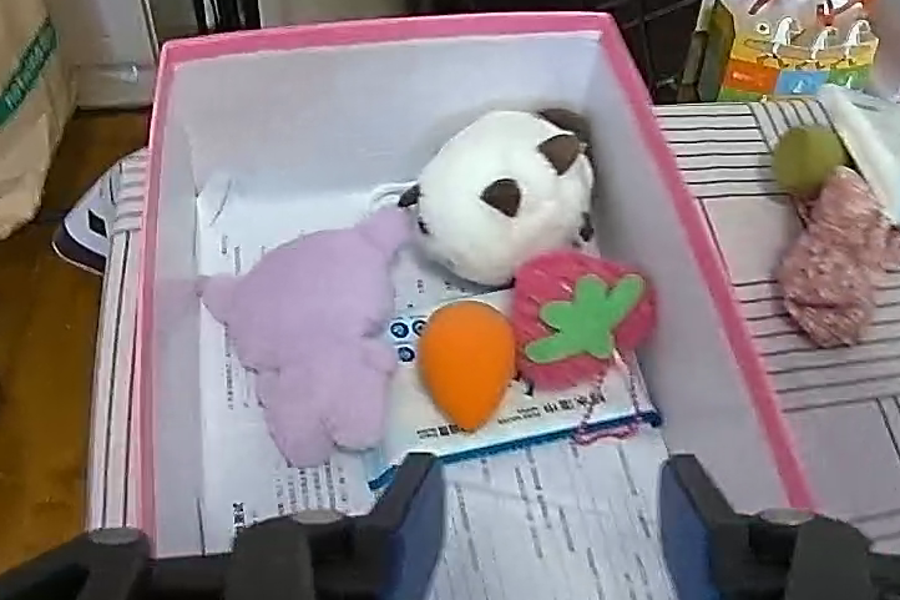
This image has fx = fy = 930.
**Question:** To crop this photo so the white plush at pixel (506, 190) is cut out but the olive-green soft ball stays in, which side should be trimmed: right or left?
**Answer:** left

**Question:** Would it be wrong to say the olive-green soft ball is in the right half of the picture?
**Answer:** no

